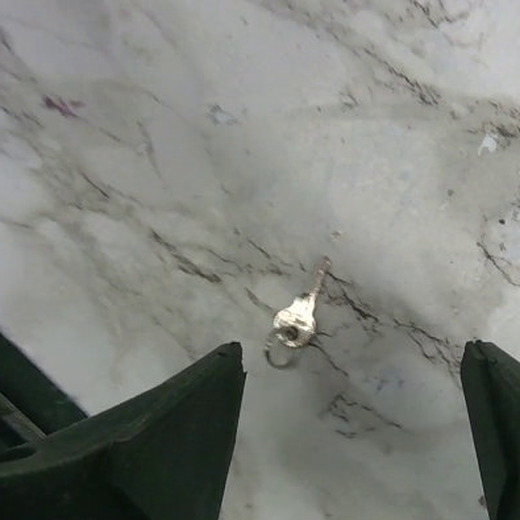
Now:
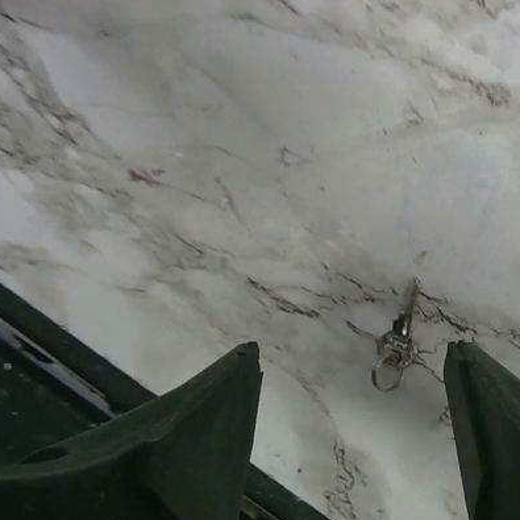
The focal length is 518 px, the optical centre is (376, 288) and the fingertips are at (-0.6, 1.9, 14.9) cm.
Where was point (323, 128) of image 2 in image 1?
[259, 93]
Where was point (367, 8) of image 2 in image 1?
out of view
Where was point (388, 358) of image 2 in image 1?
[284, 336]
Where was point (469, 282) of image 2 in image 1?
[377, 268]
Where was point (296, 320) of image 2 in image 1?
[195, 283]
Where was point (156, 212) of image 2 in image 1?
[64, 145]
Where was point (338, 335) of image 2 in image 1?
[237, 304]
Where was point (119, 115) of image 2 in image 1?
[46, 37]
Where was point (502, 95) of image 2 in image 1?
[433, 97]
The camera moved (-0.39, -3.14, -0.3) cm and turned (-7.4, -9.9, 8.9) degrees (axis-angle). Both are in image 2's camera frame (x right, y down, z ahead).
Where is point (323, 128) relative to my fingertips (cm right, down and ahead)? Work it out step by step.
Match in image 1: (259, 93)
Lens distortion: small
Without the rotation = (259, 93) rotated by (7.4, 9.9, -8.9) degrees = (312, 34)
Disparity in y = 34 - 128 = -94 px
Pixels from centre = 34 - 288 = -254 px
Depth = (focal length * move down - pixels from centre * move ahead) / disparity = (518 * (-3.14) - (-254) * (-0.3)) / (-94) = (-1626.52 - 76.2) / (-94) = -1702.72 / (-94) = 18.1 cm
Right of the camera = (x - centre x) * depth / focal length = (323 - 376) * 18.1 / 518 = -1.9 cm
Down from the camera = (y - centre y) * depth / focal length = (128 - 288) * 18.1 / 518 = -5.6 cm
Offset = (right, down, depth) - fingertips = (-1.9, -5.6, 18.1) - (-0.6, 1.9, 14.9) = (-1.3, -7.5, 3.2) cm
Between the fingers? no
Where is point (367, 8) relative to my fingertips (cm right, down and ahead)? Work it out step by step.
Match in image 1: out of view, so can't triangulate
Depth by eye: about 17.0 cm
Right of the camera = (x - centre x) * depth / focal length = (367 - 376) * 17.0 / 518 = -0.3 cm
Down from the camera = (y - centre y) * depth / focal length = (8 - 288) * 17.0 / 518 = -9.2 cm
Offset = (right, down, depth) - fingertips = (-0.3, -9.2, 17.0) - (-0.6, 1.9, 14.9) = (0.3, -11.1, 2.1) cm
Between the fingers? no
